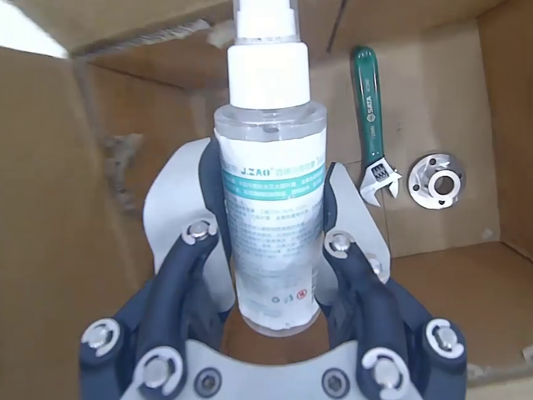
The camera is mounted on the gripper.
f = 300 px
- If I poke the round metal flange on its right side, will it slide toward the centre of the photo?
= yes
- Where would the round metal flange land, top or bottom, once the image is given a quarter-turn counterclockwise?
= top
